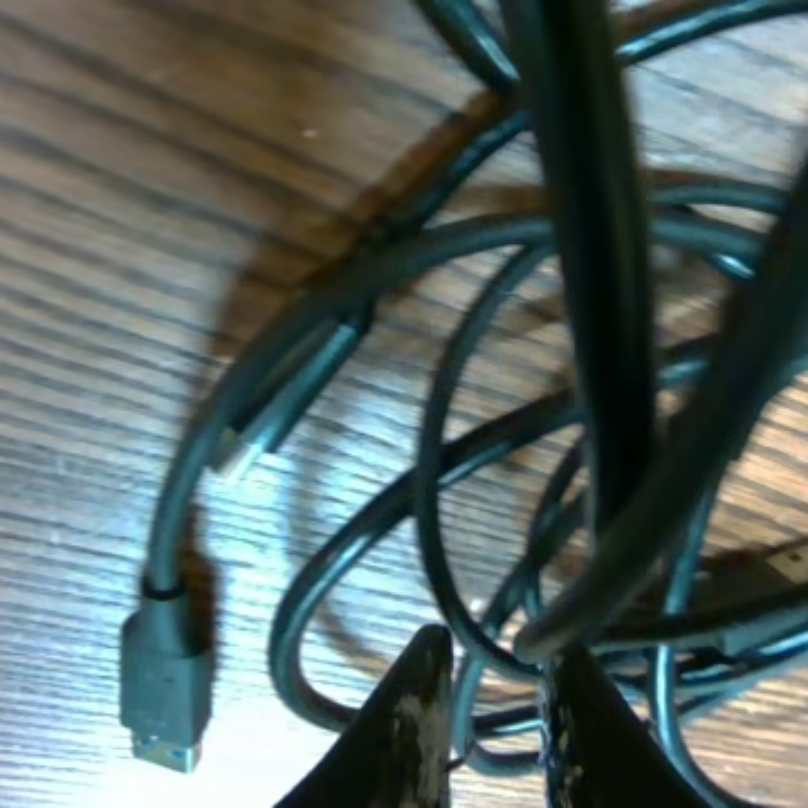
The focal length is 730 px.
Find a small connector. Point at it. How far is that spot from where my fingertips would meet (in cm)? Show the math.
Where the fingertips would meet: pixel (498, 663), depth ≈ 9.5 cm
Small connector: pixel (167, 652), depth ≈ 12.5 cm
Ahead = object depth - fingertip depth = 12.5 - 9.5 = 3.0 cm
Right of the fingertips ≈ -5.7 cm
Down from the fingertips ≈ 0.9 cm
Straight-line distance = √(ahead² + right² + down²) = √(3.0² + (-5.7)² + 0.9²) = 6.5 cm
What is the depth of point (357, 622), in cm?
13.5
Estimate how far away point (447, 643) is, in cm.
9.2
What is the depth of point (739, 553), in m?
0.14
